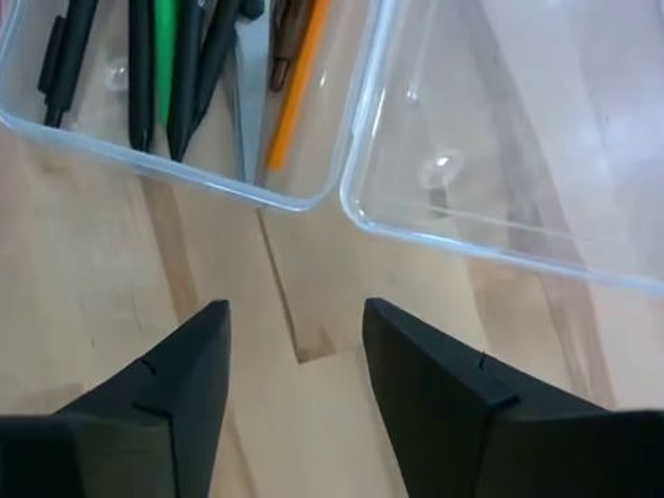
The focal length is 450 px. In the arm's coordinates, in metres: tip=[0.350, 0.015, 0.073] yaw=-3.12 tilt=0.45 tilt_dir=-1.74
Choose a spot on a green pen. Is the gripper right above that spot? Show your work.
Green pen: pixel (165, 50)
Where the gripper would land: (273, 309)
Gap right in the image ≈ -0.046 m
Gap up in the image ≈ 0.104 m
Image right, in the arm's axes = (cos(yaw), sin(yaw)) = (cos(-3.12), sin(-3.12)) = (-1.000, -0.022)
Image up, in the arm's axes = (-sin(yaw), cos(yaw)) = (0.022, -1.000)
Move = gap right × image right + gap up × image up = -0.046 × (-1.000, -0.022) + 0.104 × (0.022, -1.000) = (0.048, -0.103) m
New position = tip + move = (0.350, 0.015) + (0.048, -0.103) = (0.398, -0.088) m
Distance to move = √(0.048² + (-0.103)²) = 0.114 m
Lined up (within 0.02 m)? 0.114 ≥ 0.02, so no
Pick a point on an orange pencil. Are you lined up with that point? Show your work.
Orange pencil: pixel (300, 83)
Where the gripper would land: (273, 309)
Gap right in the image ≈ 0.011 m
Gap up in the image ≈ 0.098 m
Image right, in the arm's axes = (cos(yaw), sin(yaw)) = (cos(-3.12), sin(-3.12)) = (-1.000, -0.022)
Image up, in the arm's axes = (-sin(yaw), cos(yaw)) = (0.022, -1.000)
Move = gap right × image right + gap up × image up = 0.011 × (-1.000, -0.022) + 0.098 × (0.022, -1.000) = (-0.009, -0.098) m
New position = tip + move = (0.350, 0.015) + (-0.009, -0.098) = (0.341, -0.083) m
Distance to move = √((-0.009)² + (-0.098)²) = 0.098 m
Lined up (within 0.02 m)? 0.098 ≥ 0.02, so no
